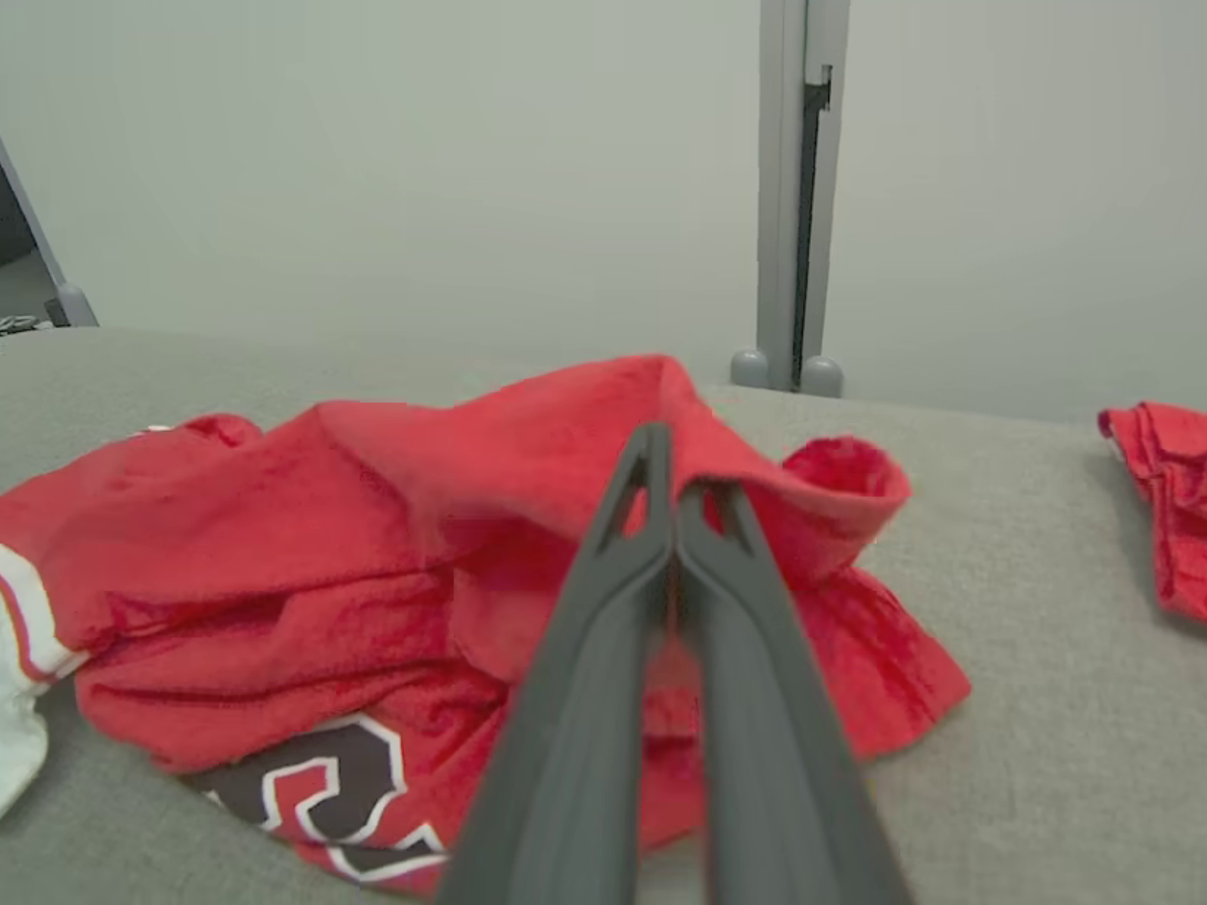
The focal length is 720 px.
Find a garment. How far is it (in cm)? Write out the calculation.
Position in the image: (281, 585)
Edge pixels: (311, 409), (375, 882)
Size in the image = √((375 - 311)² + (882 - 409)²) = 477 px
Physical size ≈ 13.4 cm
Depth = focal length · physical size / size in the image = 720 · 13.4 / 477 = 20.2 cm
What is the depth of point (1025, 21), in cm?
50.0
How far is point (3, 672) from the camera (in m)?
0.226
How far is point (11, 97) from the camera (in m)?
0.832
